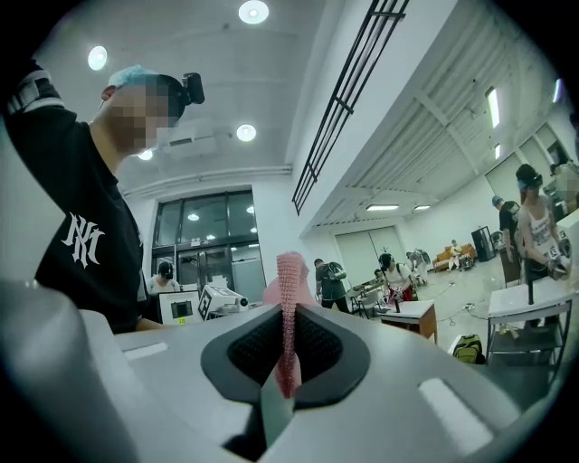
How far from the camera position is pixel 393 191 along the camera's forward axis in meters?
2.957

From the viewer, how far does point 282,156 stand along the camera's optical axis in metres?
4.510

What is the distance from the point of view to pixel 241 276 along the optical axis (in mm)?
3764

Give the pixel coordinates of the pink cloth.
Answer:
(289, 295)

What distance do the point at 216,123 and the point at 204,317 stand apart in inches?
183.09

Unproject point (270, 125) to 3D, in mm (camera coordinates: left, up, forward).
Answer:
(525, 3247, 3391)

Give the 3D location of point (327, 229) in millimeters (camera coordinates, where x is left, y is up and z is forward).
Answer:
(-1337, 184, 4540)

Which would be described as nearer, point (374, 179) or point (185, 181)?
point (374, 179)

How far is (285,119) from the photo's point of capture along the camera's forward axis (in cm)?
327.9

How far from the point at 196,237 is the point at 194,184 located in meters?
1.912

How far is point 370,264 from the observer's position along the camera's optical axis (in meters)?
4.557

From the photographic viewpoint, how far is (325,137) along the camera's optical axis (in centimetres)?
225.2

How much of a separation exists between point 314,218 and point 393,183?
2104 millimetres

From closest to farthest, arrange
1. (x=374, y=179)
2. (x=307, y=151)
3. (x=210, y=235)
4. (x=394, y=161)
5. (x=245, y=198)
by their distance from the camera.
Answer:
(x=394, y=161) < (x=374, y=179) < (x=307, y=151) < (x=210, y=235) < (x=245, y=198)

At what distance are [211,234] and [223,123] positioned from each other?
3362 mm

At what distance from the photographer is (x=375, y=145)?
135.0 cm

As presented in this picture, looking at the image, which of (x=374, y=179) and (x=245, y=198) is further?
(x=245, y=198)

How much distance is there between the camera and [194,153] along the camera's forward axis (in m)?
3.402
